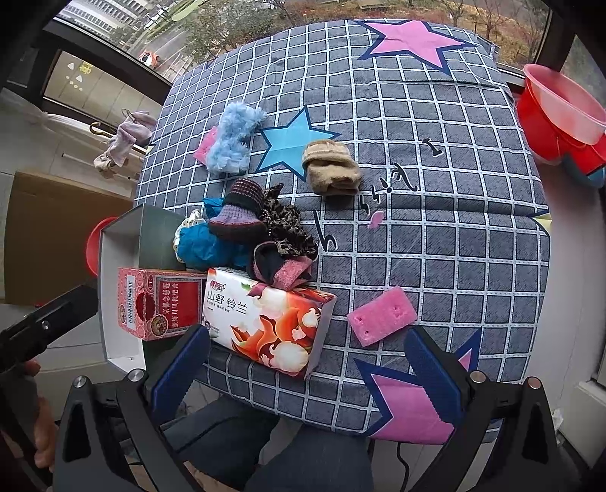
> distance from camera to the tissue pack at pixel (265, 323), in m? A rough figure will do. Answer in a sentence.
The camera sees the tissue pack at pixel (265, 323) at a depth of 0.24 m.
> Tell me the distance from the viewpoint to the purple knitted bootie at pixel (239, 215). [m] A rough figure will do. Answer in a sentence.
Seen from the camera, the purple knitted bootie at pixel (239, 215) lies at a depth of 0.24 m.
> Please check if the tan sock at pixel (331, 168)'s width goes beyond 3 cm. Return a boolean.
True
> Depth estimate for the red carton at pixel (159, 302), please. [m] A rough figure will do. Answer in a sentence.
In camera coordinates, the red carton at pixel (159, 302) has a depth of 0.22 m.
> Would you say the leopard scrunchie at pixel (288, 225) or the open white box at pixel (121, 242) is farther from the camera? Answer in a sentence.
Comparing the leopard scrunchie at pixel (288, 225) with the open white box at pixel (121, 242), the object at greater depth is the open white box.
